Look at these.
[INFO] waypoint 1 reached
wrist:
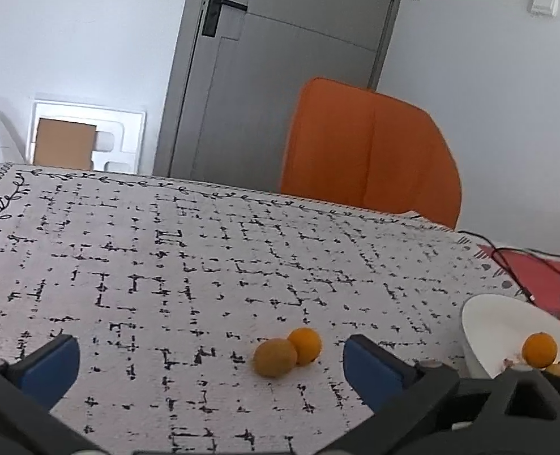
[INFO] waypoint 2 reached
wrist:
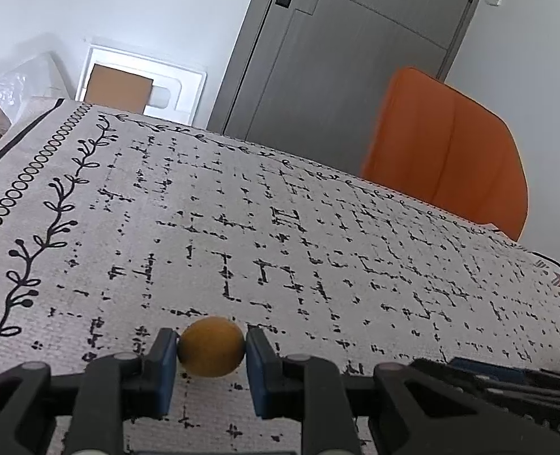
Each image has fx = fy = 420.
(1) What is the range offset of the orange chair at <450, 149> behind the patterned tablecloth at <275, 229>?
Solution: 50.6 centimetres.
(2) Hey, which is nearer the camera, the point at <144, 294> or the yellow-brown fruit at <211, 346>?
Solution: The yellow-brown fruit at <211, 346>.
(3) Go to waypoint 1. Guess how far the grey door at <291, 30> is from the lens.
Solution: 159.5 centimetres.
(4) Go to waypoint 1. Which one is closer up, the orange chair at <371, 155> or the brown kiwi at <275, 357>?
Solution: The brown kiwi.
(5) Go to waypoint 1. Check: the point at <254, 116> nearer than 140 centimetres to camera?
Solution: No.
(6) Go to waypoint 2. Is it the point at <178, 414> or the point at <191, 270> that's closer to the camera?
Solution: The point at <178, 414>.
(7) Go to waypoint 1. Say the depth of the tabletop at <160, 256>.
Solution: 34.4 centimetres.
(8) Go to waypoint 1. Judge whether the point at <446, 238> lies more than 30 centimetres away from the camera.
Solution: Yes.
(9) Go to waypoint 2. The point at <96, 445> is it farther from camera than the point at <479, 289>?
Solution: No.
